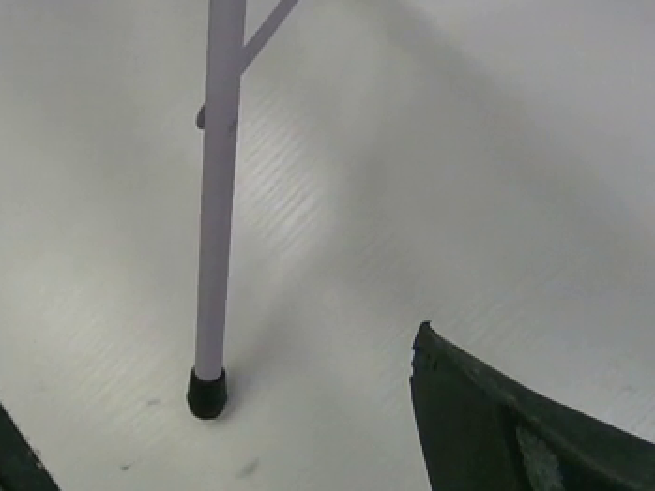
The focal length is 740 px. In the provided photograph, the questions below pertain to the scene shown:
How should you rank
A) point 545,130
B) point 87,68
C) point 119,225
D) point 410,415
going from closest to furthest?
point 410,415 < point 545,130 < point 119,225 < point 87,68

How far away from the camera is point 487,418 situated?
0.109m

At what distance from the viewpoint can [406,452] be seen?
352mm

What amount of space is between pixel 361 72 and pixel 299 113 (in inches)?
1.58

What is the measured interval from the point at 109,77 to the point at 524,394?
382 millimetres

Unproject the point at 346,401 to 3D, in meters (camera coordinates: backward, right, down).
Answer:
(-0.363, 0.008, 0.077)

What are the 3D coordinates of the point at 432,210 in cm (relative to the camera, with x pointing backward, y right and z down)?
(-38.1, 5.1, -1.7)

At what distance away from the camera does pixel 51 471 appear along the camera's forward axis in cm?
37.8

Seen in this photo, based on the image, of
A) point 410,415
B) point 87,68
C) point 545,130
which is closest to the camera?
point 410,415

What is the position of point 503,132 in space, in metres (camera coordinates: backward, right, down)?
(-0.386, 0.087, -0.057)

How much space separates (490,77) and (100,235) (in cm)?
22.8

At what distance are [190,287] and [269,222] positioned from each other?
55mm

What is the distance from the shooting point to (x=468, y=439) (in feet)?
0.387

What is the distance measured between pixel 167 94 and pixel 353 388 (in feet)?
0.660

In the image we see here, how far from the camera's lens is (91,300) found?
15.76 inches

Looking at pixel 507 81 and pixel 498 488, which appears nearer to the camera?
pixel 498 488

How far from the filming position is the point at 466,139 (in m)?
0.389

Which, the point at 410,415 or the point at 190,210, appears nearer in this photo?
the point at 410,415

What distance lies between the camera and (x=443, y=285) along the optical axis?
1.215 ft

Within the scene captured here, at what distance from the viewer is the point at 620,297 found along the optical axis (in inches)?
14.02

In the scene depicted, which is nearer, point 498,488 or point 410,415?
point 498,488

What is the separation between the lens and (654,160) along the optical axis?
14.58 inches

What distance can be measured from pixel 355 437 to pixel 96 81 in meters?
0.260
